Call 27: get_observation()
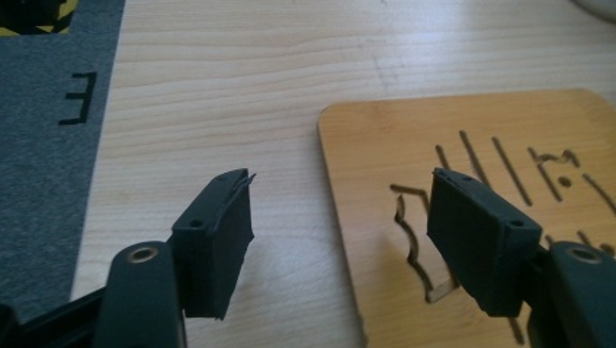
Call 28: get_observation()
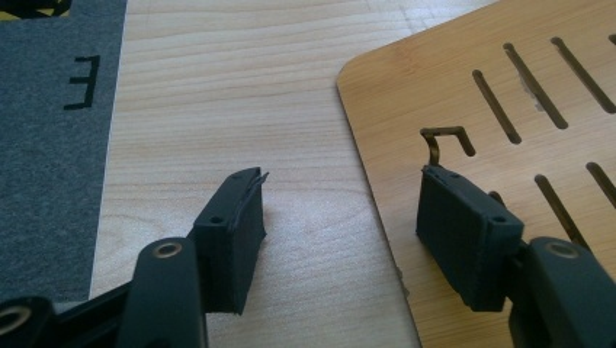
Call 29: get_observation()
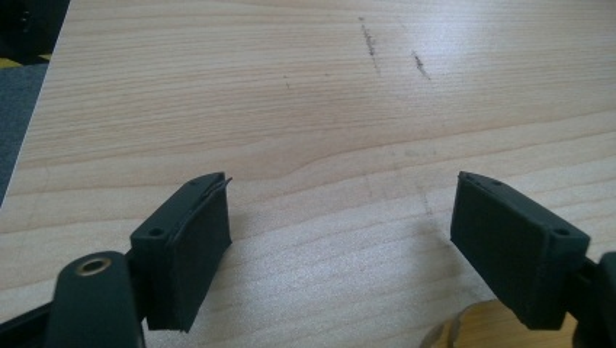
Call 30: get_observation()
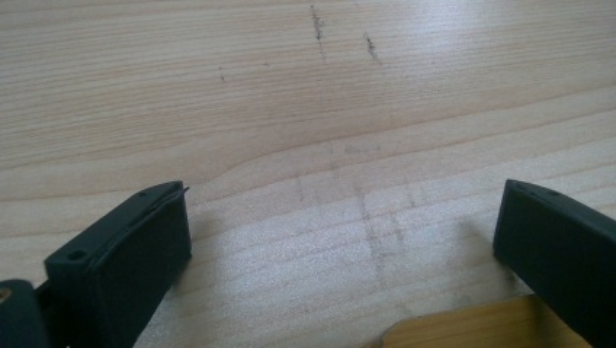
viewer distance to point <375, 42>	5.5 inches
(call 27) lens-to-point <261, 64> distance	7.0 inches
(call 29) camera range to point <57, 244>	4.0 inches
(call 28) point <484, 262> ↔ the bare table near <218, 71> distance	5.1 inches
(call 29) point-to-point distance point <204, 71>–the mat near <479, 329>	5.6 inches
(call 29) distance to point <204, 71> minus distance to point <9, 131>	-28.9 inches
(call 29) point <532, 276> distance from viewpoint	2.5 inches
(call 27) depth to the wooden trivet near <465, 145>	6.0 inches
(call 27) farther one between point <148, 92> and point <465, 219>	Point <148, 92>
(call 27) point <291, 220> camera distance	5.3 inches
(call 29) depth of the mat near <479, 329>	3.4 inches
